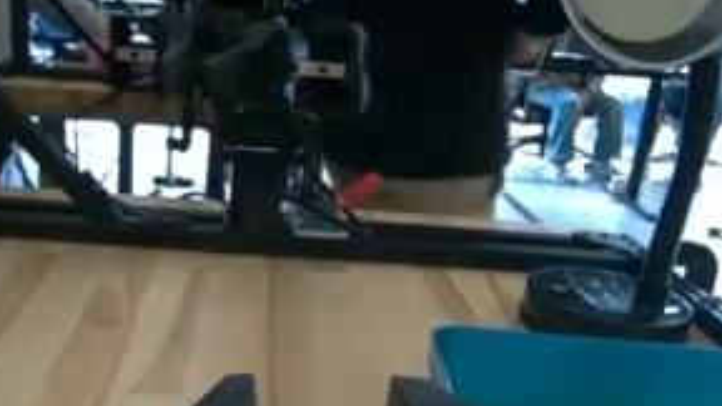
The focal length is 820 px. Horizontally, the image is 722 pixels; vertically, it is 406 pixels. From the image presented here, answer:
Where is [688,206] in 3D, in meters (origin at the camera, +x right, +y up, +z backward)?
(0.243, -0.005, -0.651)

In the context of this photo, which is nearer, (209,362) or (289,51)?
(209,362)

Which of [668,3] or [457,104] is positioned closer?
[668,3]

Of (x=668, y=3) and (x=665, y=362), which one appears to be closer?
(x=665, y=362)

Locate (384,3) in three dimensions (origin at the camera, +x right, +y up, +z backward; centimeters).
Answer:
(2.3, 22.8, -97.9)

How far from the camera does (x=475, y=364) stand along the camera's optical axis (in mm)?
466

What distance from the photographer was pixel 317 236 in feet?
2.528

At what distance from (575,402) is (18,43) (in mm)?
1722

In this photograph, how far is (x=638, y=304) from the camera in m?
0.662

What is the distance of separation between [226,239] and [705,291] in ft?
1.382

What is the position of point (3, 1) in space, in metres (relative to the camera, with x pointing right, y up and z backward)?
(-0.824, 0.466, -1.841)

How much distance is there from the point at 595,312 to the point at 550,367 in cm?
17.8

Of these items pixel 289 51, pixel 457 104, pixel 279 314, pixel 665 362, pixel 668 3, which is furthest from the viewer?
pixel 457 104

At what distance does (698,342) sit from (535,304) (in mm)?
129

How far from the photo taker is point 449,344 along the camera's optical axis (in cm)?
46.3

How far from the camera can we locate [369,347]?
0.587m

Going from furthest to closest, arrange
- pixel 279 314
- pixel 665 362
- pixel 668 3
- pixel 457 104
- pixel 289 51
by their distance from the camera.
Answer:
pixel 457 104 > pixel 279 314 > pixel 289 51 > pixel 668 3 > pixel 665 362

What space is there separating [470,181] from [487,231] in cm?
19.1

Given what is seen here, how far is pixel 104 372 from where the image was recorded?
49.7cm

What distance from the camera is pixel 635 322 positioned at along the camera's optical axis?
629 mm

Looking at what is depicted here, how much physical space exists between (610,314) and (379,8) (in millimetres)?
493

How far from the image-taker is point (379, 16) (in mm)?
981

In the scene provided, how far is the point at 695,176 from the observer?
63.9 centimetres
